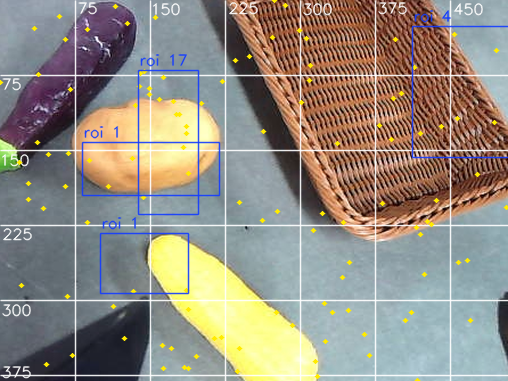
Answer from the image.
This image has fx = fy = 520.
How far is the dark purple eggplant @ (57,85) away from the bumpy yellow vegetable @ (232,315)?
Best guess: 19.7 cm.
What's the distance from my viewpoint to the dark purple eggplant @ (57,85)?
Depth: 35.0 cm.
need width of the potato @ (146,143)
Somewhere near 6.1 cm.
